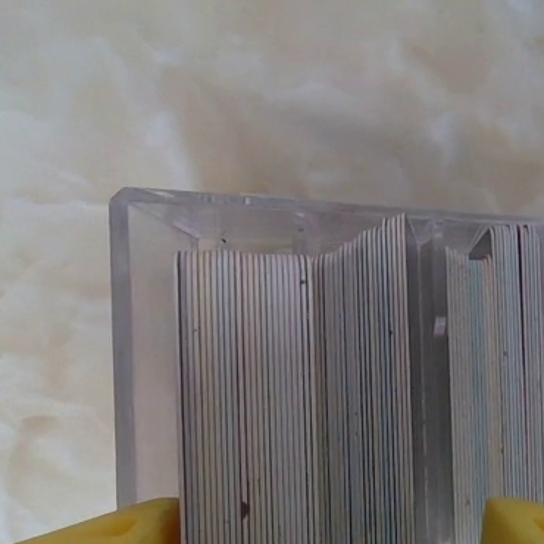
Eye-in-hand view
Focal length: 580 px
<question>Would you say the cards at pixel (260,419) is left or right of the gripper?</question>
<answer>left</answer>
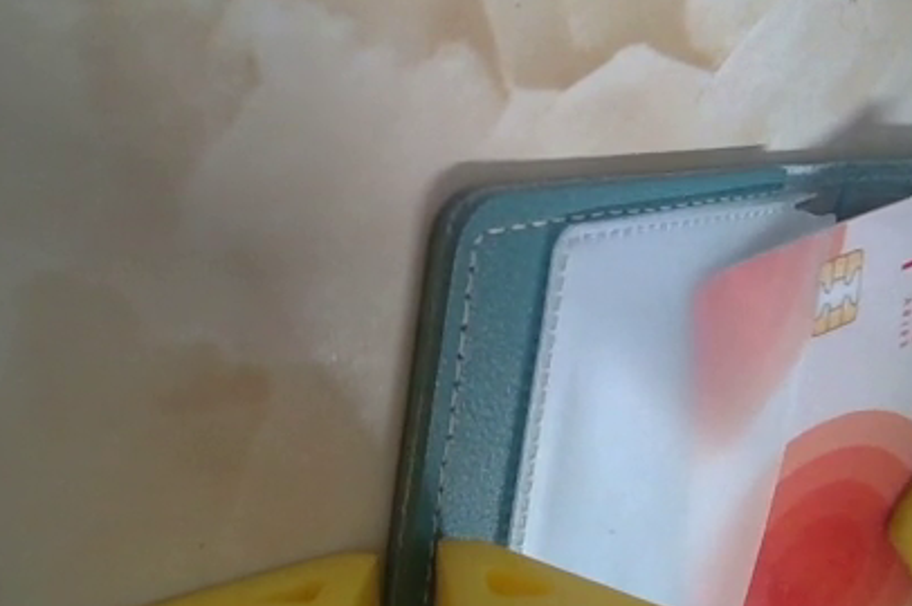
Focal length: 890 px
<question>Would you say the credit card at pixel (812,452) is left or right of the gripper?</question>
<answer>right</answer>
